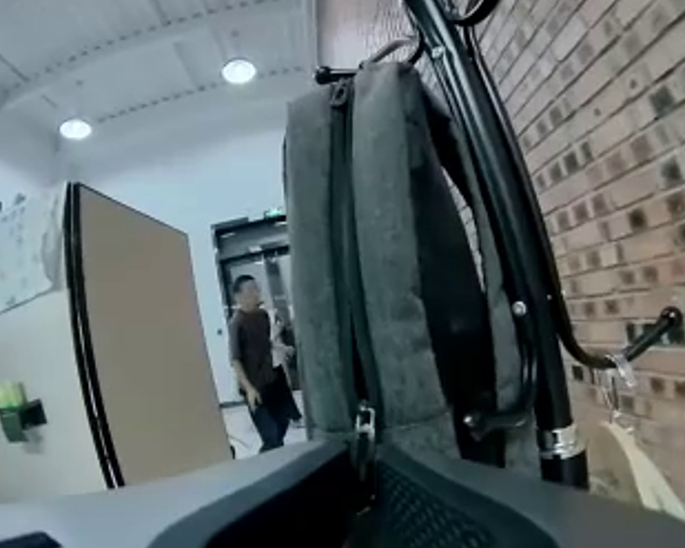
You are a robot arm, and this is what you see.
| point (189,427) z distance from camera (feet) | 5 |
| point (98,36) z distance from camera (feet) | 12 |
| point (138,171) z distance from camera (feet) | 17 |
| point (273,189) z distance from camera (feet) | 17 |
